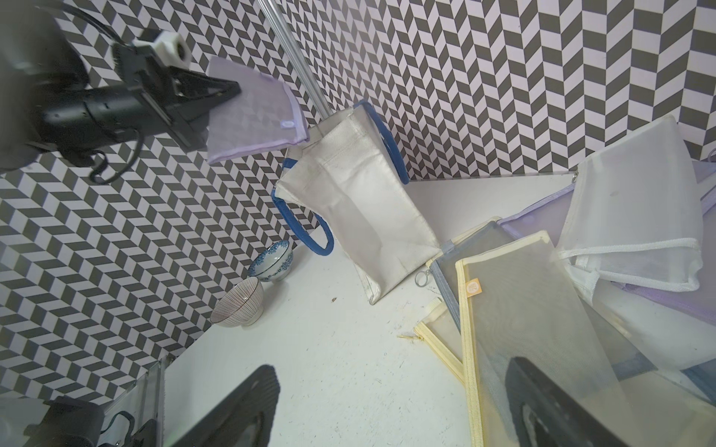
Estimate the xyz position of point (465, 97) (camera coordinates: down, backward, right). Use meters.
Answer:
(-0.244, -0.480, 0.171)

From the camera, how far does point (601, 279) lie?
271 millimetres

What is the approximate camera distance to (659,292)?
0.233 metres

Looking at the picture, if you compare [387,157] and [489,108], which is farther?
[489,108]

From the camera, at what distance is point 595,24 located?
0.318m

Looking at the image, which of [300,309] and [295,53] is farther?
[295,53]

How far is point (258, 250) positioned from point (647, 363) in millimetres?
745

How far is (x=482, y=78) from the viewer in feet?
1.443

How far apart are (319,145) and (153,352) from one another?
2.089 ft

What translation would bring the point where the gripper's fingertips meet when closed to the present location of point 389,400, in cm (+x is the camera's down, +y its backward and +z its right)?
(12.4, -18.5, 1.4)

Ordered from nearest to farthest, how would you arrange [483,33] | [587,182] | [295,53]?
[587,182], [483,33], [295,53]

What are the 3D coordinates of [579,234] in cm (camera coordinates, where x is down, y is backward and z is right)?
(0.0, -29.1, 23.5)

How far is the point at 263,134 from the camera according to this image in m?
0.300

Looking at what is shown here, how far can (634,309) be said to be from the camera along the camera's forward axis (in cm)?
23.6

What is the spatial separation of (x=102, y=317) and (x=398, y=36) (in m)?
0.814

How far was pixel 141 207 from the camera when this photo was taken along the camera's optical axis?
0.535 meters

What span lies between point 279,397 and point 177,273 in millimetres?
433

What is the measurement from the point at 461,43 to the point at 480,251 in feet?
1.118

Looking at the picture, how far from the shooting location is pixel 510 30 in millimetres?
378

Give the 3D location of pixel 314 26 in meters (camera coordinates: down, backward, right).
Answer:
(-0.482, -0.620, -0.155)

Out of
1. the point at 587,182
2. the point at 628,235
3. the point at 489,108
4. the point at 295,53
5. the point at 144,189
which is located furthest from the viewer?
the point at 295,53

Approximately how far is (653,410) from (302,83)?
87.0 centimetres

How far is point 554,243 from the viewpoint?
1.080 ft

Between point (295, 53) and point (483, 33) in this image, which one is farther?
point (295, 53)

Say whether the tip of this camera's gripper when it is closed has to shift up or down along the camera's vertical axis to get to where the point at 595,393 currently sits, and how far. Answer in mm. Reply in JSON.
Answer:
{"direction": "down", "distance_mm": 65}

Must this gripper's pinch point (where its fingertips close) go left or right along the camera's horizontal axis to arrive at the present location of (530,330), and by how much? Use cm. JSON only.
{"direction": "right", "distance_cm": 15.1}

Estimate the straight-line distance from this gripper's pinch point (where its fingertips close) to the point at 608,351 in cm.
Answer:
22.5
